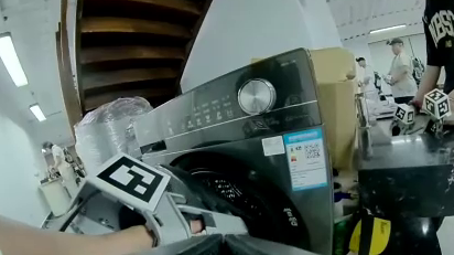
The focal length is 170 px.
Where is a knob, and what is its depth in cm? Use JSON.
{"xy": [257, 94], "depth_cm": 27.8}
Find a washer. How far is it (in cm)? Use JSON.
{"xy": [247, 131], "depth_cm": 32.0}
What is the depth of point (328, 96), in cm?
67.7
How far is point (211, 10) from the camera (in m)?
1.46
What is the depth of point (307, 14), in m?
1.12
